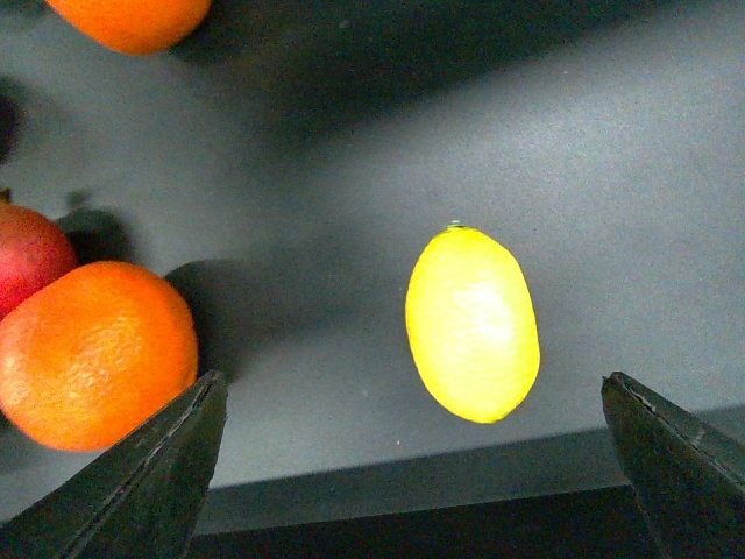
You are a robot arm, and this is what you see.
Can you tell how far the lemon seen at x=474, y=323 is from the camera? 17.7 centimeters from the camera.
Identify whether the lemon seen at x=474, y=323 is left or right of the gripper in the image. It's right for the lemon seen at x=474, y=323.
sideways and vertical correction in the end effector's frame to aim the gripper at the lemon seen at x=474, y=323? You'd move 3.1 centimeters to the right and 3.1 centimeters down.
